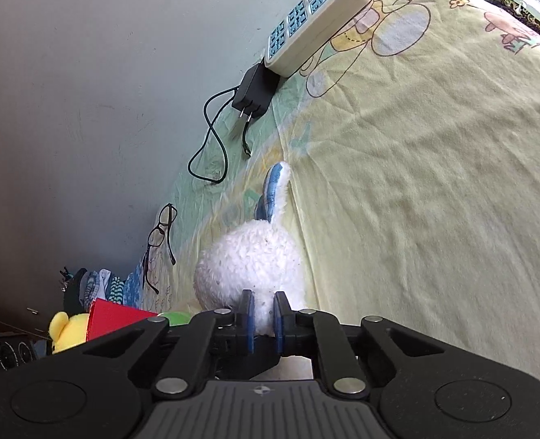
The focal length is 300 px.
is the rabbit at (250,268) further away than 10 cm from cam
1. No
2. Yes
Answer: 2.
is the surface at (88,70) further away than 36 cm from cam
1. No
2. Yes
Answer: 2.
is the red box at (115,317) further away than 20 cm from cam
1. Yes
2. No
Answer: 1.
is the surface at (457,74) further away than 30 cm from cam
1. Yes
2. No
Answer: 2.
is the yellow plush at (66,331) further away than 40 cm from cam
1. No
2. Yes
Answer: 1.
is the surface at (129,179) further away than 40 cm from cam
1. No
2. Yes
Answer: 2.
